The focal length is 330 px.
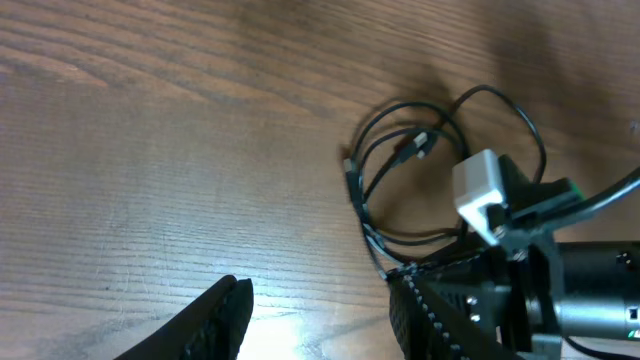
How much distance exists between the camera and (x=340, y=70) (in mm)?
291

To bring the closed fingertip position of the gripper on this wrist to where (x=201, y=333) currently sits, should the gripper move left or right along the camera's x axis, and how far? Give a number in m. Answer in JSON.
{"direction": "left", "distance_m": 0.025}

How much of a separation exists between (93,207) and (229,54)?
0.534 feet

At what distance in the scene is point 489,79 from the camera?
331 mm

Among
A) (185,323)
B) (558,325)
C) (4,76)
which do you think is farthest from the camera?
(4,76)

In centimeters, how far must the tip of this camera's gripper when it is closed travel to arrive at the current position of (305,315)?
23.2

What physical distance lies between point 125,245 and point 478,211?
0.857 ft

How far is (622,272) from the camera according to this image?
0.18 m

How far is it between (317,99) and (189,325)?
24.6cm

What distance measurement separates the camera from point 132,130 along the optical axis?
254 millimetres

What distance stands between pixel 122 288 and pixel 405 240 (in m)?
0.26

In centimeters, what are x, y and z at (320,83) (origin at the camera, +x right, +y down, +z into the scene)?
(-0.2, -8.6, 28.8)

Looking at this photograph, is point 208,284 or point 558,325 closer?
point 558,325

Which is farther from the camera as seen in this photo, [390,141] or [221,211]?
[390,141]

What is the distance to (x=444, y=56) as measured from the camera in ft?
1.03

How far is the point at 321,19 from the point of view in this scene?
28.2 cm

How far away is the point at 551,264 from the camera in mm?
177

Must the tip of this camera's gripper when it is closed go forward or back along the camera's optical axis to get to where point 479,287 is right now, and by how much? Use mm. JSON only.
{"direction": "forward", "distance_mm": 102}

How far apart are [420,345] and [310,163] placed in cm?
22.1

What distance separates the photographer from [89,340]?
26.2 cm

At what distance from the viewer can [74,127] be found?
9.61 inches

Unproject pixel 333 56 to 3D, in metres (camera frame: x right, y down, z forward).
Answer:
(0.010, -0.110, 0.288)

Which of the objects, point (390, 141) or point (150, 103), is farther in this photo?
point (390, 141)

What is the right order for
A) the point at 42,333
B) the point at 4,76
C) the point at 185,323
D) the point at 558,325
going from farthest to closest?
the point at 42,333 → the point at 4,76 → the point at 558,325 → the point at 185,323

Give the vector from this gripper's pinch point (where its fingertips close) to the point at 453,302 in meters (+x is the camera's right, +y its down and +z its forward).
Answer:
(0.087, 0.047, 0.118)

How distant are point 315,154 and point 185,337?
0.24 m

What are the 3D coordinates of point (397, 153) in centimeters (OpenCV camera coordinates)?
(7.2, -2.6, 31.3)
